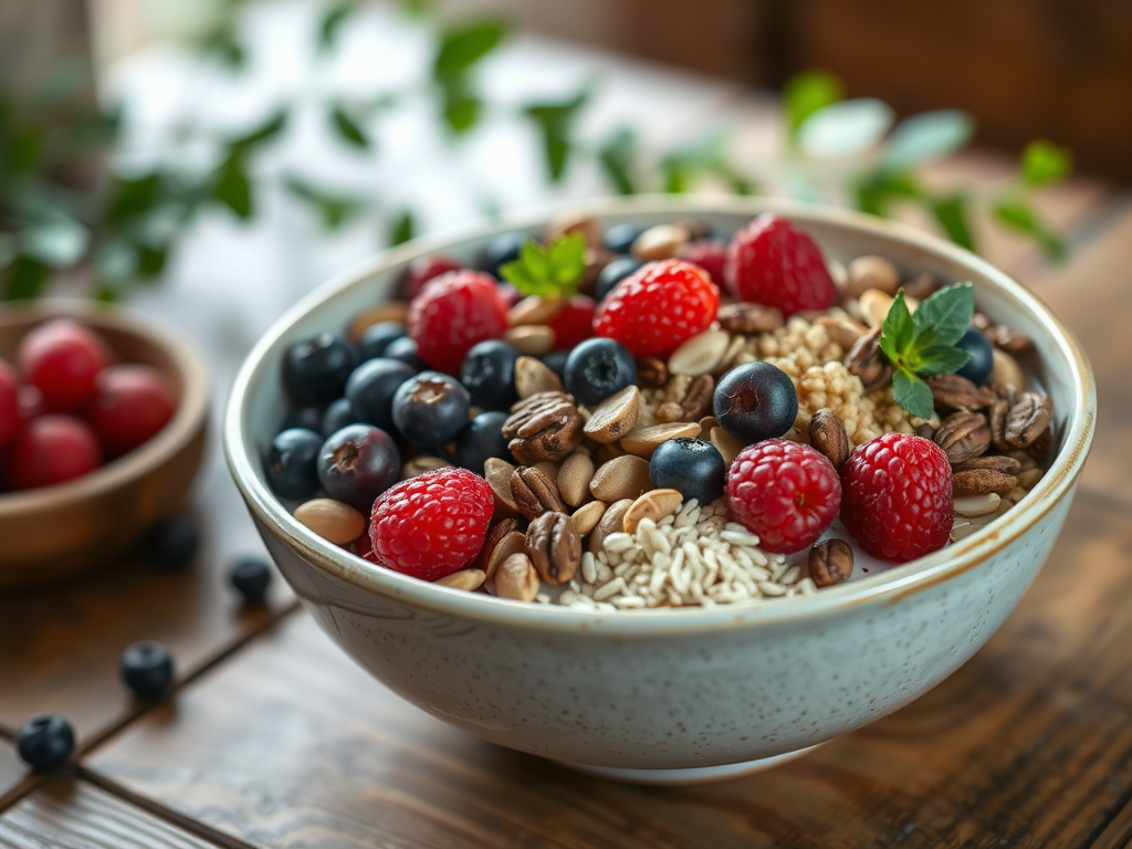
How wide is the blueberry at (755, 402) from the gripper's point of view? Tell me briefly.
Answer:
Around 0.016 m across.
how wide would u say the red raspberry at (898, 498) is
Tell me briefly.
Answer:
Close to 0.020 m.
how wide the speckled white bowl at (672, 653) is? Tell me briefly.
Answer:
About 0.132 m, judging by the image.
Can you estimate how wide the mint sprig at (926, 343) actually is? Tell me briefly.
Answer:
I'd say 0.018 m.
open gripper how much for the pecan half at (544, 427)? Tell me briefly.
Answer:
0.013 m, roughly.
